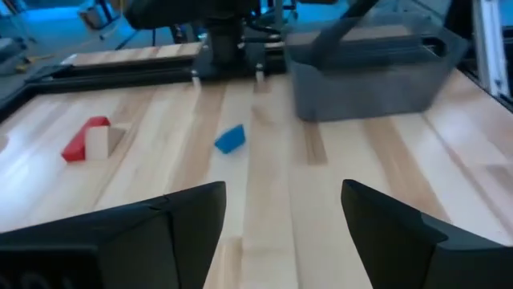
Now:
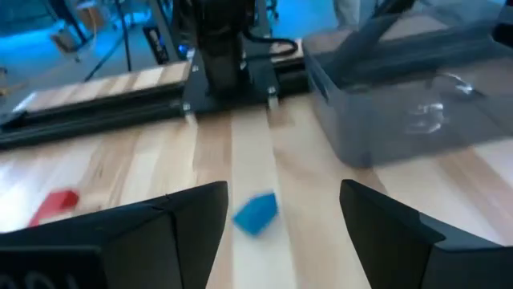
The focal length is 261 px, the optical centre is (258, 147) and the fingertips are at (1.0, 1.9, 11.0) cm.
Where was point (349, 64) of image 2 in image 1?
[320, 55]
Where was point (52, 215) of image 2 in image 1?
[92, 130]
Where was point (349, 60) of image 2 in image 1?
[319, 51]
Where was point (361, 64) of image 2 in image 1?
[328, 56]
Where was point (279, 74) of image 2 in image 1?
[267, 55]
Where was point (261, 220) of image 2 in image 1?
[233, 145]
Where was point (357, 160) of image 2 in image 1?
[307, 116]
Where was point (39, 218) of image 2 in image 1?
[83, 133]
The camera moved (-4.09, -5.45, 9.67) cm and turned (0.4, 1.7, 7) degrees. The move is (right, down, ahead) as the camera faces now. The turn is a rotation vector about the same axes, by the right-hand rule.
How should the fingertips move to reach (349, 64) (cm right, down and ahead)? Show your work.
Same point in image 1: (320, 55)
Lens distortion: small
Without the rotation = (320, 55) rotated by (-0.4, -1.7, -7) degrees = (300, 51)
Disparity in x = 300 - 349 = -49 px
Pixels from centre = 300 - 258 = 42 px
Depth = (focal length · move right - pixels from centre · move ahead) / disparity = (261 · (-4.09) - 42 · 9.67) / (-49) = (-1067.49 - 406.14) / (-49) = -1473.63 / (-49) = 30.1 cm
Right of the camera = (x - centre x) · depth / focal length = (349 - 258) · 30.1 / 261 = 10.5 cm
Down from the camera = (y - centre y) · depth / focal length = (64 - 147) · 30.1 / 261 = -9.6 cm
From the fingertips = (right, down, depth) - fingertips = (10.5, -9.6, 30.1) - (1.0, 1.9, 11.0) = (9.5, -11.5, 19.1) cm
Would the fingertips close on that exact spot? no
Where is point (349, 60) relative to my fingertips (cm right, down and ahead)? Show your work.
Same point in image 1: (319, 51)
Lens distortion: small
Without the rotation = (319, 51) rotated by (-0.4, -1.7, -7) degrees = (299, 47)
Disparity in x = 299 - 349 = -50 px
Pixels from centre = 299 - 258 = 41 px
Depth = (focal length · move right - pixels from centre · move ahead) / disparity = (261 · (-4.09) - 41 · 9.67) / (-50) = (-1067.49 - 396.47) / (-50) = -1463.96 / (-50) = 29.3 cm
Right of the camera = (x - centre x) · depth / focal length = (349 - 258) · 29.3 / 261 = 10.2 cm
Down from the camera = (y - centre y) · depth / focal length = (60 - 147) · 29.3 / 261 = -9.8 cm
From the fingertips = (right, down, depth) - fingertips = (10.2, -9.8, 29.3) - (1.0, 1.9, 11.0) = (9.2, -11.7, 18.3) cm
Would the fingertips close on that exact spot? no
